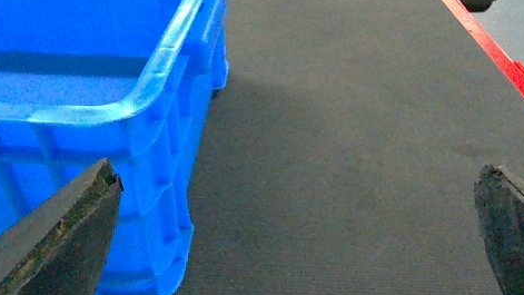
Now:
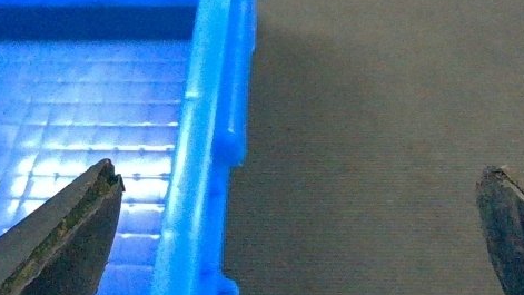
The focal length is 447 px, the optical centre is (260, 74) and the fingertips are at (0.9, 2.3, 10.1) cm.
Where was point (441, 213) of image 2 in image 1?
[366, 190]
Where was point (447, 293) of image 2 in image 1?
[368, 242]
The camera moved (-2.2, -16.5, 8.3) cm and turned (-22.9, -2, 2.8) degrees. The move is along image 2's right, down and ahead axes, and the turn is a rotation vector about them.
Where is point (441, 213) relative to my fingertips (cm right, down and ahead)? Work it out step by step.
In image 1: (366, 190)
Lens distortion: small
Without the rotation = (366, 190) rotated by (22.9, 2, -2.8) degrees = (382, 3)
Disparity in y = 3 - 213 = -210 px
Pixels from centre = 3 - 74 = -71 px
Depth = (focal length * move down - pixels from centre * move ahead) / disparity = (447 * (-16.5) - (-71) * 8.3) / (-210) = (-7375.5 - (-589.3)) / (-210) = -6786.2 / (-210) = 32.3 cm
Right of the camera = (x - centre x) * depth / focal length = (441 - 260) * 32.3 / 447 = 13.1 cm
Down from the camera = (y - centre y) * depth / focal length = (213 - 74) * 32.3 / 447 = 10.0 cm
Offset = (right, down, depth) - fingertips = (13.1, 10.0, 32.3) - (0.9, 2.3, 10.1) = (12.2, 7.7, 22.2) cm
Is that point where the fingertips would close? no
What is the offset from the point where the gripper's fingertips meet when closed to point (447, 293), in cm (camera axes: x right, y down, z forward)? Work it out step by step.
In image 1: (368, 242)
Lens distortion: small
Without the rotation = (368, 242) rotated by (22.9, 2, -2.8) degrees = (381, 51)
Disparity in y = 51 - 293 = -242 px
Pixels from centre = 51 - 74 = -23 px
Depth = (focal length * move down - pixels from centre * move ahead) / disparity = (447 * (-16.5) - (-23) * 8.3) / (-242) = (-7375.5 - (-190.9)) / (-242) = -7184.6 / (-242) = 29.7 cm
Right of the camera ≈ 12.6 cm
Down from the camera ≈ 14.7 cm
Offset = (right, down, depth) - fingertips = (12.6, 14.7, 29.7) - (0.9, 2.3, 10.1) = (11.7, 12.4, 19.6) cm
Is that point where the fingertips would close? no
